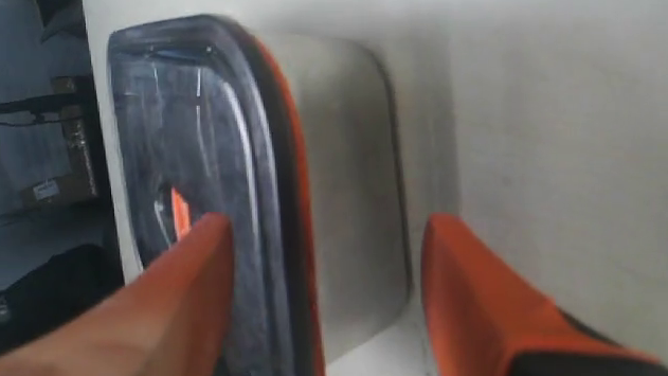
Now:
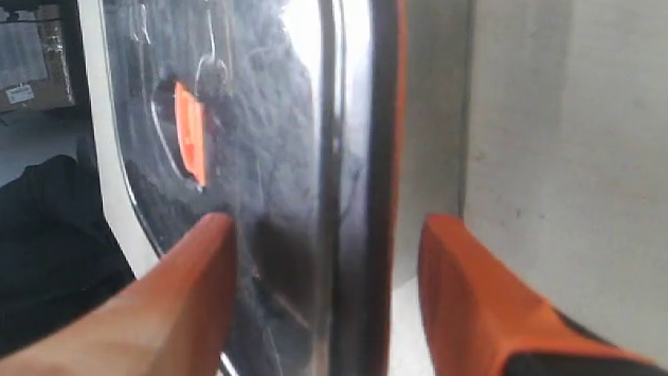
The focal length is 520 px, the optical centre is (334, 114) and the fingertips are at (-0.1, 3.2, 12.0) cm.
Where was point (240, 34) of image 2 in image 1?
[206, 155]
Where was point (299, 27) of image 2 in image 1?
[237, 152]
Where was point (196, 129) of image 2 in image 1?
[186, 223]
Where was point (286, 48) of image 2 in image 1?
[232, 165]
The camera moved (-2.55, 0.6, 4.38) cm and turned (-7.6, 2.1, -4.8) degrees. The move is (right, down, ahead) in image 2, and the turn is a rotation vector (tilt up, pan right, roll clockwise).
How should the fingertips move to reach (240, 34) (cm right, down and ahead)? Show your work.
Match in image 1: (206, 155)
Lens distortion: small
With the camera's turn undone = (206, 155) rotated by (7.6, -2.1, 4.8) degrees = (186, 74)
Disparity in x = 186 − 240 = -54 px
Pixels from centre = 186 − 334 = -148 px
Depth = (focal length × move right − pixels from centre × move ahead) ÷ disparity = (520 × (-2.55) − (-148) × 4.38) ÷ (-54) = (-1326 − (-648.24)) ÷ (-54) = -677.76 ÷ (-54) = 12.6 cm
Right of the camera = (x − centre x) × depth ÷ focal length = (240 − 334) × 12.6 ÷ 520 = -2.3 cm
Down from the camera = (y − centre y) × depth ÷ focal length = (34 − 114) × 12.6 ÷ 520 = -1.9 cm
Offset = (right, down, depth) − fingertips = (-2.3, -1.9, 12.6) − (-0.1, 3.2, 12.0) = (-2.2, -5.1, 0.6) cm
Would the fingertips close on that exact spot? no
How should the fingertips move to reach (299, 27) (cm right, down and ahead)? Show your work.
Match in image 1: (237, 152)
Lens distortion: small
With the camera's turn undone = (237, 152) rotated by (7.6, -2.1, 4.8) degrees = (217, 74)
Disparity in x = 217 − 299 = -82 px
Pixels from centre = 217 − 334 = -117 px
Depth = (focal length × move right − pixels from centre × move ahead) ÷ disparity = (520 × (-2.55) − (-117) × 4.38) ÷ (-82) = (-1326 − (-512.46)) ÷ (-82) = -813.54 ÷ (-82) = 9.9 cm
Right of the camera = (x − centre x) × depth ÷ focal length = (299 − 334) × 9.9 ÷ 520 = -0.7 cm
Down from the camera = (y − centre y) × depth ÷ focal length = (27 − 114) × 9.9 ÷ 520 = -1.7 cm
Offset = (right, down, depth) − fingertips = (-0.7, -1.7, 9.9) − (-0.1, 3.2, 12.0) = (-0.6, -4.9, -2.1) cm
Would the fingertips close on that exact spot? no
